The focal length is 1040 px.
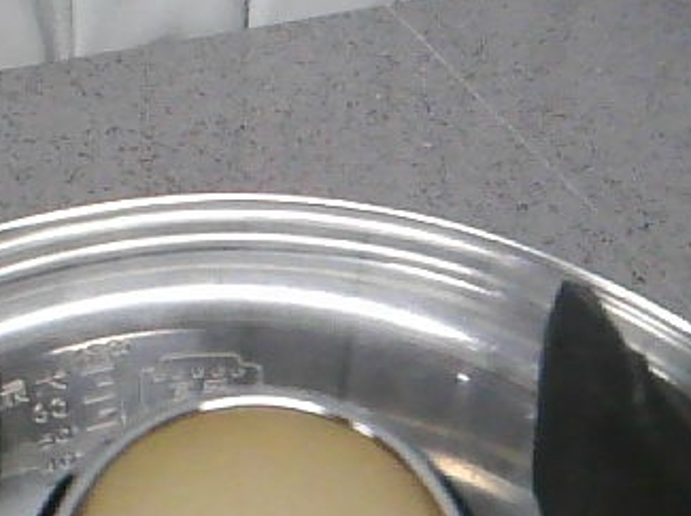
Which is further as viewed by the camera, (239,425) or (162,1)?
(162,1)

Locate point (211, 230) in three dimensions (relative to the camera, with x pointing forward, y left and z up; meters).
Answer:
(0.223, 0.029, 0.006)

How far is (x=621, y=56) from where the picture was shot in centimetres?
56.1

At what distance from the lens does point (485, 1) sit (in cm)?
59.7

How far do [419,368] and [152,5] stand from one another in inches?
13.83

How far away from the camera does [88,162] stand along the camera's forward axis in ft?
1.49

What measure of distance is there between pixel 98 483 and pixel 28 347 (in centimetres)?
10.9

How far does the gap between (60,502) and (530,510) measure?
0.13 meters

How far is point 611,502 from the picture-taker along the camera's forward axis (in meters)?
0.10

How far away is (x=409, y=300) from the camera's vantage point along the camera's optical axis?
8.71 inches

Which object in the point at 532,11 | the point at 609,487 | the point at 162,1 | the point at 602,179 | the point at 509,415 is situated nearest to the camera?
the point at 609,487

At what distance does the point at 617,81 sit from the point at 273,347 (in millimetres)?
371

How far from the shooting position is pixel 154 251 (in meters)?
0.22

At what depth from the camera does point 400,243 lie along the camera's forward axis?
8.82 inches

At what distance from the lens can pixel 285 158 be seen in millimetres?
467

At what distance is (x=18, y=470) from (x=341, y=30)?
397 mm

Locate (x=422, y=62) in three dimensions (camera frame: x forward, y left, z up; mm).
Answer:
(539, -40, 102)

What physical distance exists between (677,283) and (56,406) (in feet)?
0.95

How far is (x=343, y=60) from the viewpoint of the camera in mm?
534

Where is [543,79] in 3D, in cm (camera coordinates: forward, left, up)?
(53.6, -10.2, 9.2)

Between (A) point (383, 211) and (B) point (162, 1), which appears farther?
(B) point (162, 1)

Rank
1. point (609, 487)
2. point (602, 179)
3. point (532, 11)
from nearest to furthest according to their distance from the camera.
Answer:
point (609, 487), point (602, 179), point (532, 11)

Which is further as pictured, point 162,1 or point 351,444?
point 162,1
